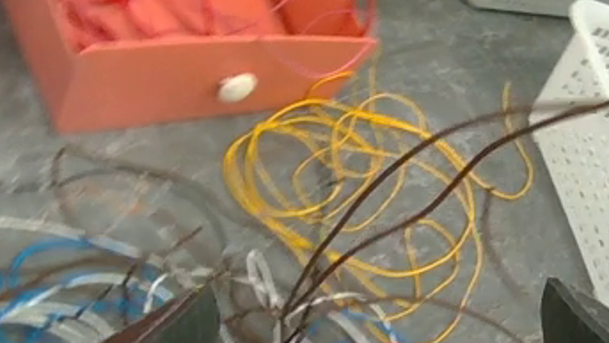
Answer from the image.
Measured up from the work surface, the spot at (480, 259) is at zero millimetres.
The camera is three hundred ten millimetres above the work surface.
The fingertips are one hundred ninety-seven millimetres off the work surface.
